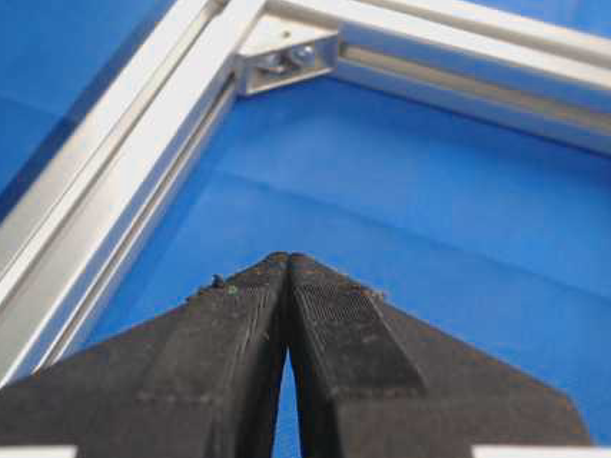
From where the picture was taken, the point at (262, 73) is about 34.0 centimetres away.
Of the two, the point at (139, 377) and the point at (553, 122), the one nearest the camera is the point at (139, 377).
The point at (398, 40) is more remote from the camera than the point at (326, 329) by 23.6 centimetres.
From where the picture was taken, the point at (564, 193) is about 32.3 centimetres away.
